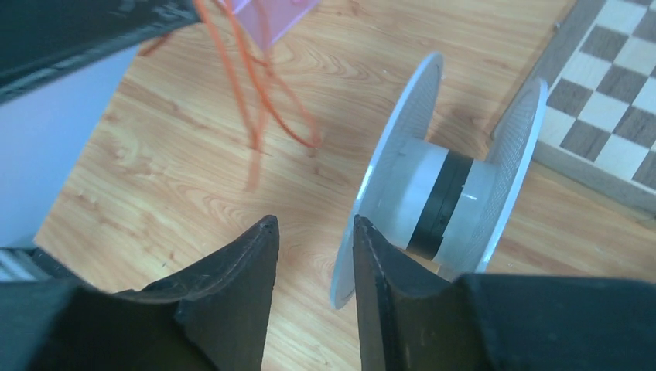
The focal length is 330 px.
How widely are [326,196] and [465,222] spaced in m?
0.194

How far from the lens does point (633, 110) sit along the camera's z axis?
0.291m

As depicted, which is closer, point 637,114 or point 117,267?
point 637,114

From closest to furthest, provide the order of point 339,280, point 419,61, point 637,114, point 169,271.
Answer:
point 339,280 → point 637,114 → point 419,61 → point 169,271

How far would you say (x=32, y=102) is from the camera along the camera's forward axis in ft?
1.410

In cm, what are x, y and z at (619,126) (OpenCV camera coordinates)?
(26.1, -5.1, 29.1)

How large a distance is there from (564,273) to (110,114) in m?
0.588

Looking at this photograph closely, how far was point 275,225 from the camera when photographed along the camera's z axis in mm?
145

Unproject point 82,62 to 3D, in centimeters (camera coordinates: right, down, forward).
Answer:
(-7.7, -3.9, 10.4)

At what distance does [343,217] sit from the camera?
0.363 metres

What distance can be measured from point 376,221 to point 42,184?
524mm

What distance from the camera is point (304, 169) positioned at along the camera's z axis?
0.385m

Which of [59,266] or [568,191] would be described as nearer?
[568,191]

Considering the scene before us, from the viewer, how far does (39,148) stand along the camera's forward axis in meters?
0.460

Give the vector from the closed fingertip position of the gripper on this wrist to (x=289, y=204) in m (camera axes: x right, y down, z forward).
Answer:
(-0.034, 0.006, 0.232)

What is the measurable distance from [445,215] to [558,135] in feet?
0.597

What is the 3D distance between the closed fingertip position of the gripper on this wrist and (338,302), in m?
0.070

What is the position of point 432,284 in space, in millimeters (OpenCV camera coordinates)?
(23, 22, 72)

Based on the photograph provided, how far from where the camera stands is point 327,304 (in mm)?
348

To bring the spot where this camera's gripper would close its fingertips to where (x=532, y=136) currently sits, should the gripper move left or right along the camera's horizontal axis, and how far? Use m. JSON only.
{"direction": "right", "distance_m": 0.102}

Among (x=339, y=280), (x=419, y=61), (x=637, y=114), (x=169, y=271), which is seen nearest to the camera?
(x=339, y=280)

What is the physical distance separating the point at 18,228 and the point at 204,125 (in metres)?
0.332

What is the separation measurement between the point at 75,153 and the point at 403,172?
0.515 meters

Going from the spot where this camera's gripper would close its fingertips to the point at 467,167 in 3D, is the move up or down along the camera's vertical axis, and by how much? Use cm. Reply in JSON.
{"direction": "up", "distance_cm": 2.8}

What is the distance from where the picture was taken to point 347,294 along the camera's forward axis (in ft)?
0.671

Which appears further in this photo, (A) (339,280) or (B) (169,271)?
(B) (169,271)

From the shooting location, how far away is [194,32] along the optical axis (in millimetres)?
467
